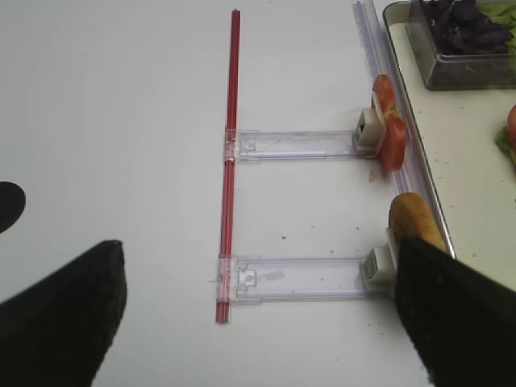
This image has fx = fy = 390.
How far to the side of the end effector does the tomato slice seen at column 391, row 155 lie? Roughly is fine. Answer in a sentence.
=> The side-to-side move that centers the gripper on the tomato slice seen at column 391, row 155 is 12 centimeters right.
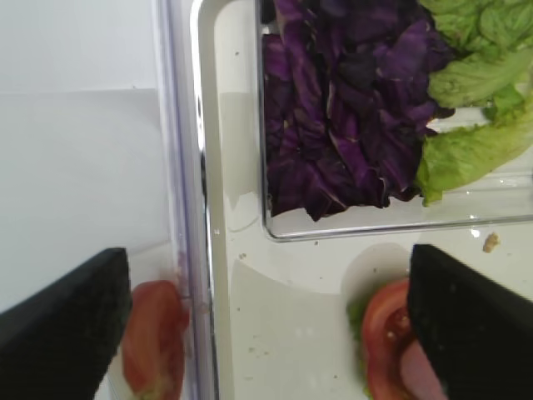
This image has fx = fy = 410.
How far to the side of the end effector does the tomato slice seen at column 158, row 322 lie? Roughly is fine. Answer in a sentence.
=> The side-to-side move that centers the gripper on the tomato slice seen at column 158, row 322 is 6 centimeters left.
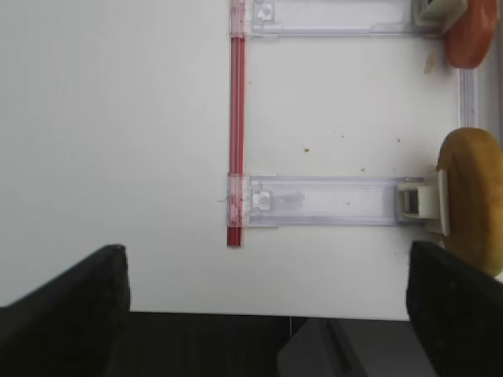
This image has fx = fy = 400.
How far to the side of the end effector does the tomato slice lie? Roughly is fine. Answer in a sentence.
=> The side-to-side move that centers the gripper on the tomato slice is 12 centimeters right.
